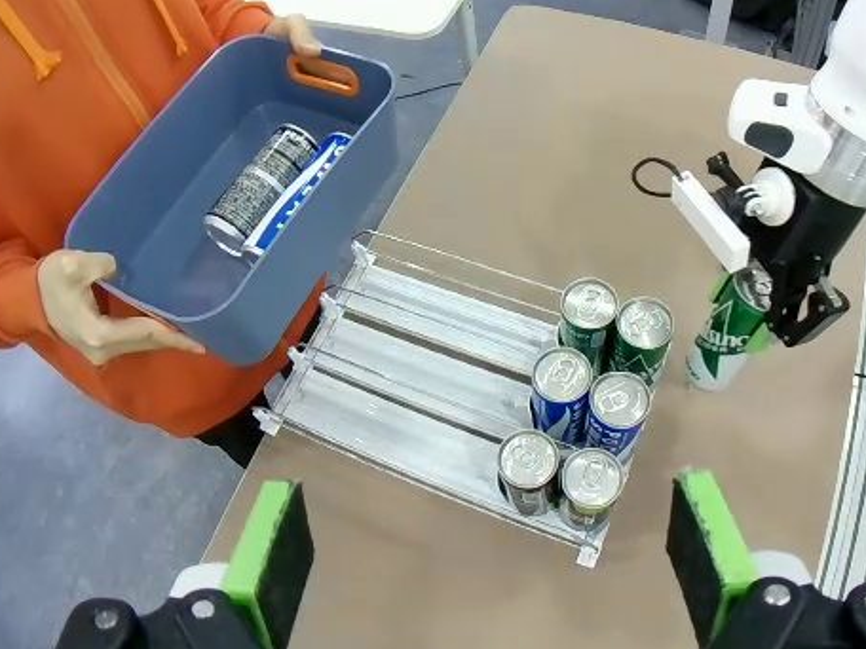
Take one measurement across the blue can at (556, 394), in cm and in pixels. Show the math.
True size: about 4.8 cm
Endpoints: (532, 391), (588, 399)
Size in the image = sqrt((588 - 532)^2 + (399 - 391)^2) = 57 px
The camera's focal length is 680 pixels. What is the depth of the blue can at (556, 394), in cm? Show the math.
Distance = focal length * true size / size in the image = 680 * 4.8 / 57 = 57.3 cm
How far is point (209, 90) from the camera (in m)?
0.596
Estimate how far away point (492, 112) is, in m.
0.935
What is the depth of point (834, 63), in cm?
37.9
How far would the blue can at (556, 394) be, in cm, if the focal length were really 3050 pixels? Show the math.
Distance = focal length * true size / size in the image = 3050 * 4.8 / 57 = 256.8 cm
